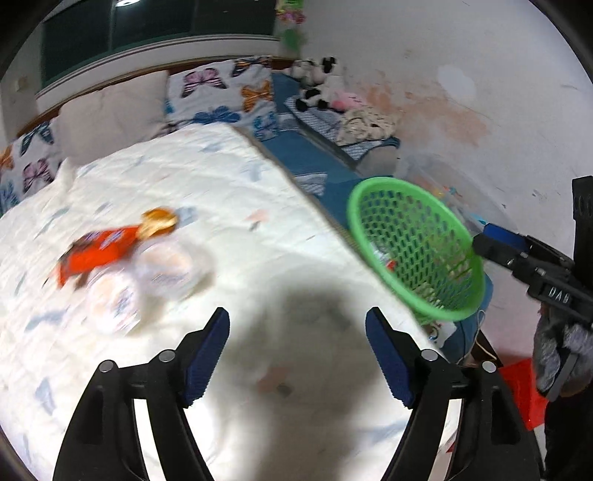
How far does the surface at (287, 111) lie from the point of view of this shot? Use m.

It's roughly 1.156 m from the lens.

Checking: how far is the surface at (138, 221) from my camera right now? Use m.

Estimated at 0.242 m.

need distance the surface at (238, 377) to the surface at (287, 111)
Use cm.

I get 136.1 cm.

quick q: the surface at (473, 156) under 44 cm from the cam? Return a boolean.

false

